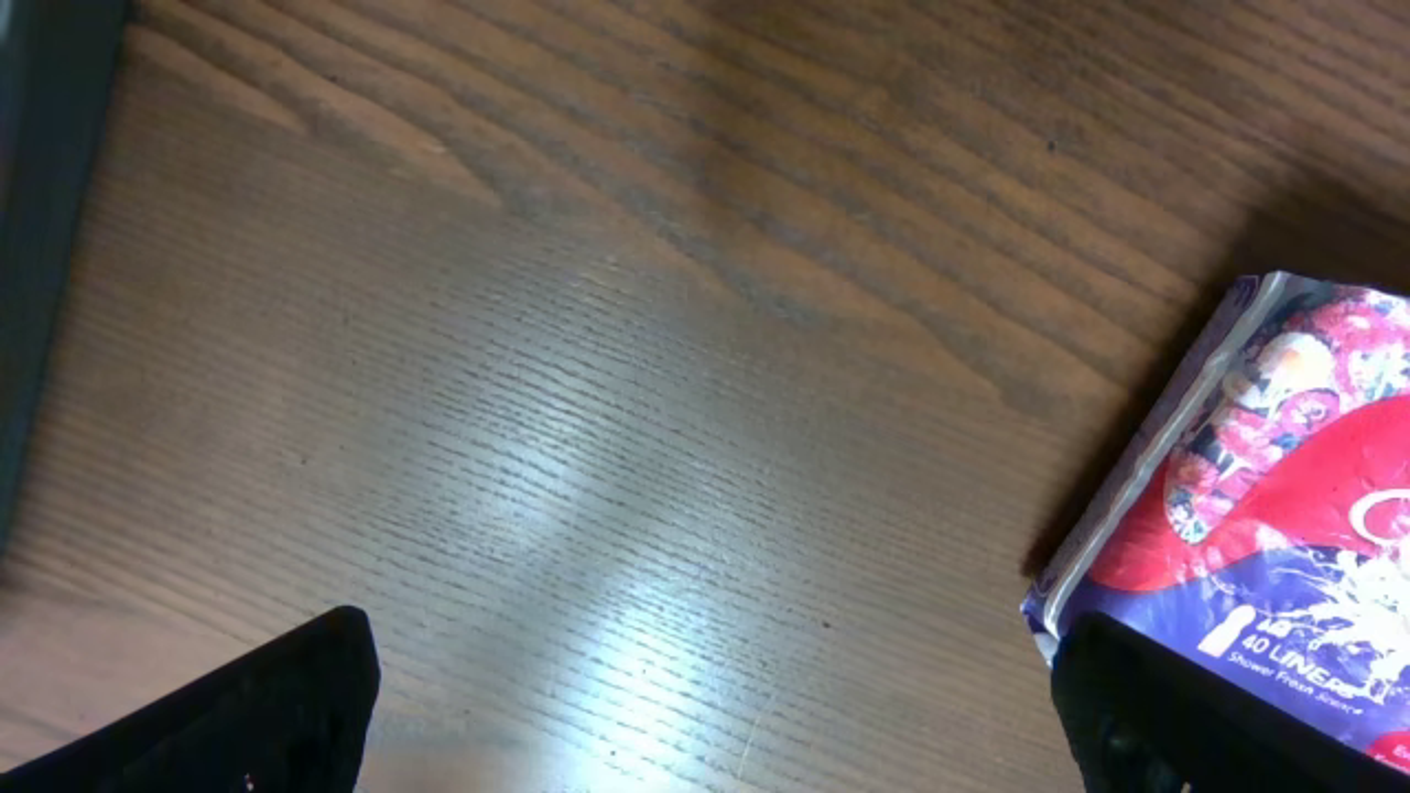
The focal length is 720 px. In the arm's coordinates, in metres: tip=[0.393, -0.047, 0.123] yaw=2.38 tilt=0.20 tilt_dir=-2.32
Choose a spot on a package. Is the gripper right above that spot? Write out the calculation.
Package: at (1237, 549)
Going straight down, the gripper lands at: (708, 396)
Error right in the picture ≈ 0.132 m
Error up in the picture ≈ -0.023 m
Picture right, in the arm's axes = (cos(yaw), sin(yaw)) = (cos(2.38), sin(2.38)) = (-0.724, 0.690)
Picture up, in the arm's axes = (-sin(yaw), cos(yaw)) = (-0.690, -0.724)
Move = error right × picture right + error up × picture up = 0.132 × (-0.724, 0.690) + (-0.023) × (-0.690, -0.724) = (-0.080, 0.108) m
New position = tip + move = (0.393, -0.047) + (-0.080, 0.108) = (0.313, 0.061) m
Length of the move = √((-0.080)² + 0.108²) = 0.134 m
Lined up (within 0.02 m)? 0.134 ≥ 0.02, so no
